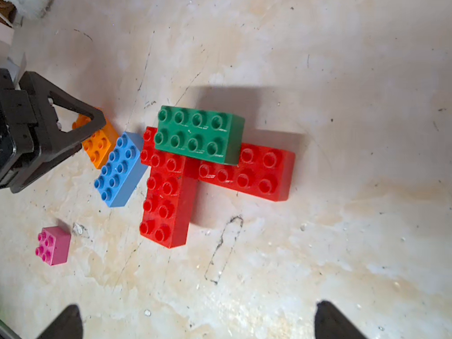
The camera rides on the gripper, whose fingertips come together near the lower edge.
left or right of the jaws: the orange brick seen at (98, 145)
left

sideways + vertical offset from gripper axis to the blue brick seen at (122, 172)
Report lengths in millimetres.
left 65 millimetres; down 46 millimetres

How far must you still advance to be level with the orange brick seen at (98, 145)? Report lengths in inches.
~8.3 inches

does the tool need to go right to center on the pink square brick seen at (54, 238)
no

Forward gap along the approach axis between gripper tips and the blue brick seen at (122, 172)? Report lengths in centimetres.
~17.5 centimetres

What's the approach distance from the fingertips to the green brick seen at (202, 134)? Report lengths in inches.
~5.0 inches

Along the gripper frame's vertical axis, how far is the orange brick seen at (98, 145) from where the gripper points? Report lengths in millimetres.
down 39 millimetres

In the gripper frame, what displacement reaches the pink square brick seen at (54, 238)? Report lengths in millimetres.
left 157 millimetres; down 141 millimetres; forward 199 millimetres

